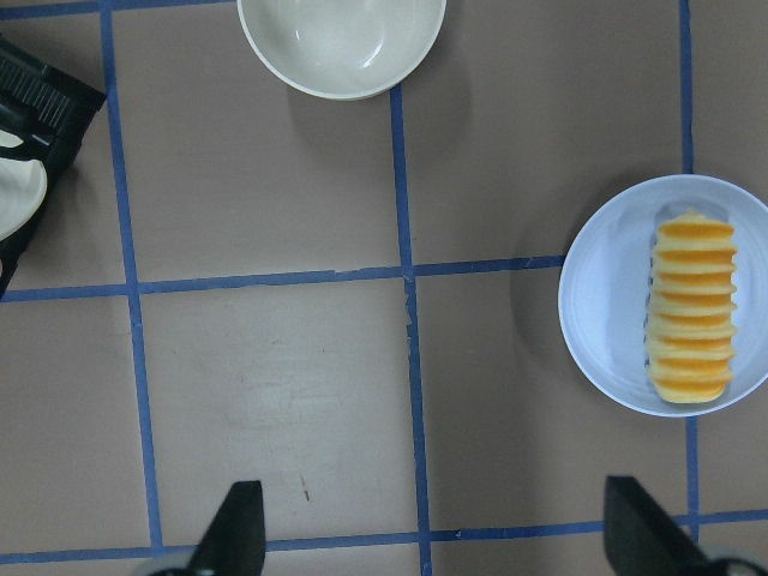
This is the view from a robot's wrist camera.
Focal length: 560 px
- How far apart are the fingertips and the bread @ 693,309, in metres? Roughly is fine. Reply in plain English.
- Distance from the claw tips to the bread @ 693,309 is estimated at 0.36 m.
